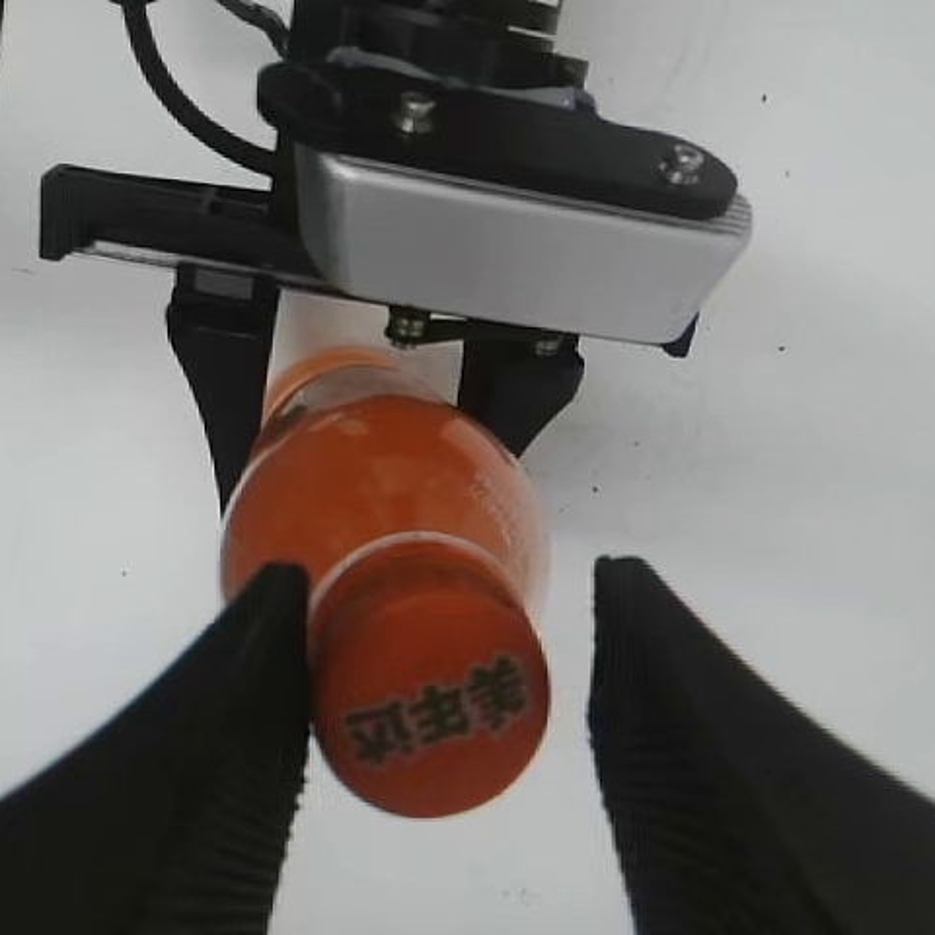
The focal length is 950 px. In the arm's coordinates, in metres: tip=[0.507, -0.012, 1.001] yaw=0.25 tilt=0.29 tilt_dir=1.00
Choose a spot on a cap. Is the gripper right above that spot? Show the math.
Cap: at (429, 704)
Spot straight below the gripper: (459, 633)
Offset right in the image ≈ -0.006 m
Offset up in the image ≈ -0.004 m
Image right, in the arm's axes = (cos(yaw), sin(yaw)) = (cos(0.25), sin(0.25)) = (0.969, 0.247)
Image up, in the arm's axes = (-sin(yaw), cos(yaw)) = (-0.247, 0.969)
Move = offset right × image right + offset up × image up = -0.006 × (0.969, 0.247) + (-0.004) × (-0.247, 0.969) = (-0.005, -0.005) m
Goal = tip + move = (0.507, -0.012) + (-0.005, -0.005) = (0.502, -0.017) m
Distance to move = √((-0.005)² + (-0.005)²) = 0.007 m
Lined up (within 0.02 m)? 0.007 < 0.02, so yes
